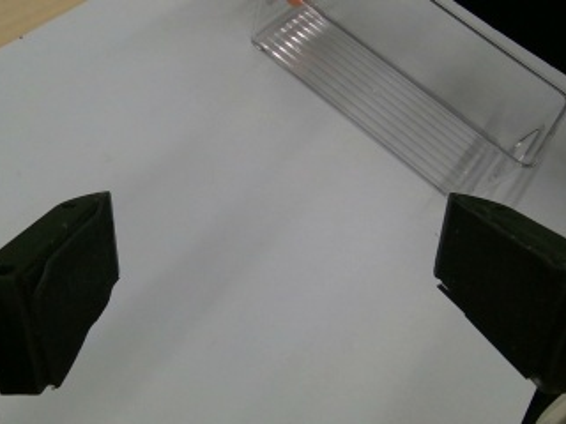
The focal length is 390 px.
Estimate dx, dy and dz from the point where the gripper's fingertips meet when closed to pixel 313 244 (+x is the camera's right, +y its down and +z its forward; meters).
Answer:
(0.023, 0.024, 0.192)

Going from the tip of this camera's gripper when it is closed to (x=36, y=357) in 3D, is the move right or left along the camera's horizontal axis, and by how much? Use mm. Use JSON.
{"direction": "left", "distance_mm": 43}

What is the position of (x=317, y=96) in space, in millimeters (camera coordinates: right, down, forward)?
(32, -109, 364)

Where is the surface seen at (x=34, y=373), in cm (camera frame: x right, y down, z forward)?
(-4.3, 2.8, 6.2)

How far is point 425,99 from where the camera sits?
393 millimetres

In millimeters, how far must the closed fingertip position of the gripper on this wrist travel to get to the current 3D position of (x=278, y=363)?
182

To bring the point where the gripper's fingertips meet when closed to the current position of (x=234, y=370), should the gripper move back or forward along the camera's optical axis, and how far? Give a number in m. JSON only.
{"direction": "forward", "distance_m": 0.142}

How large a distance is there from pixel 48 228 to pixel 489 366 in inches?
12.72

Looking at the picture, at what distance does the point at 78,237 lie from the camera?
0.245ft

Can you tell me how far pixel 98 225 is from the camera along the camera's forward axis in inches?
3.23

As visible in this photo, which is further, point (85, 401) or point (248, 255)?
point (248, 255)

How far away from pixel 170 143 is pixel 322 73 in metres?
0.166

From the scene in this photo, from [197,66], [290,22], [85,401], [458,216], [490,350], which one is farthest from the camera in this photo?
[290,22]

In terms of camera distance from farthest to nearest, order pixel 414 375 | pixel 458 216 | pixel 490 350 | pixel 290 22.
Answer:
pixel 290 22 > pixel 490 350 > pixel 414 375 > pixel 458 216

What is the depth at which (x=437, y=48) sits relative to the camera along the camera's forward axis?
42.9 cm

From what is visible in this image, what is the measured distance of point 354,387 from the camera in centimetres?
26.9

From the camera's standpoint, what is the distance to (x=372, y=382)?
27.3cm

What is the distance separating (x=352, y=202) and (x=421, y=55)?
204 mm

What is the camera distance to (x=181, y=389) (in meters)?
0.242

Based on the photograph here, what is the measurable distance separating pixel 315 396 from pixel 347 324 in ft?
0.181

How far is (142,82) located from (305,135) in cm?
15.0

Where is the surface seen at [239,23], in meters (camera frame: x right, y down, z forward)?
(-0.043, -0.187, 0.378)

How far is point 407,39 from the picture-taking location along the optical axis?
1.393 feet

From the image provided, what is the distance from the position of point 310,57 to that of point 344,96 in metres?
0.053

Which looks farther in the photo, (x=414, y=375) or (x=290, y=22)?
(x=290, y=22)

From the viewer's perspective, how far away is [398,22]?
43.3 cm

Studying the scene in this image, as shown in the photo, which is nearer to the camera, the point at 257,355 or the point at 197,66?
the point at 257,355
